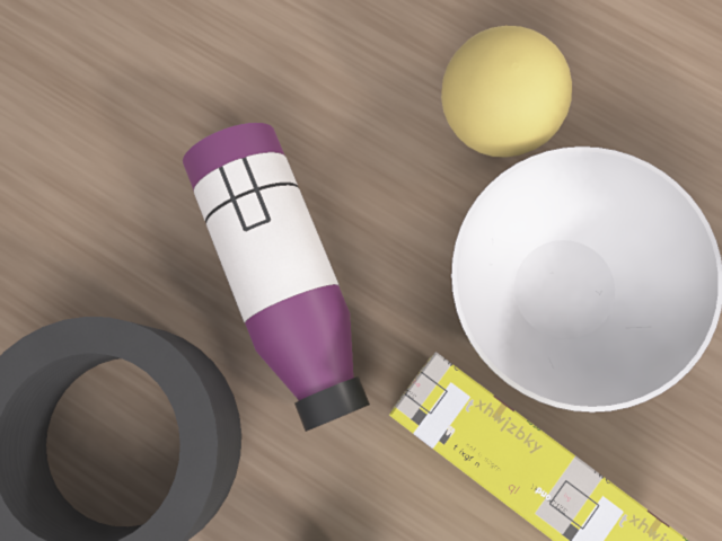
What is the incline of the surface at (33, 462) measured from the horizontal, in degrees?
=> 90 degrees
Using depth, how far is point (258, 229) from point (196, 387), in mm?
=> 69 mm
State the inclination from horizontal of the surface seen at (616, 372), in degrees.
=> 50 degrees
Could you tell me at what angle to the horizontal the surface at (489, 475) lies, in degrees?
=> 0 degrees
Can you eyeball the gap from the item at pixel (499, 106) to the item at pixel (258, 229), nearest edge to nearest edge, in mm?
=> 73 mm
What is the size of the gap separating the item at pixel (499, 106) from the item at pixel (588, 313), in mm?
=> 9 mm
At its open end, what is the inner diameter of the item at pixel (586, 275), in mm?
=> 105 mm
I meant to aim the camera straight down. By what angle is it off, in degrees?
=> 9 degrees
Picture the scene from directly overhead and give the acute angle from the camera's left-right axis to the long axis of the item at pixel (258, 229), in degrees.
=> 68 degrees
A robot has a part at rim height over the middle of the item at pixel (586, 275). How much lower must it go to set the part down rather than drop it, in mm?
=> 42 mm
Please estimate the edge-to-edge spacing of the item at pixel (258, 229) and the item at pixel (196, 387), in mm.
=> 21 mm
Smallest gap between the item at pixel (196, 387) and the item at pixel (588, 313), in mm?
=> 105 mm
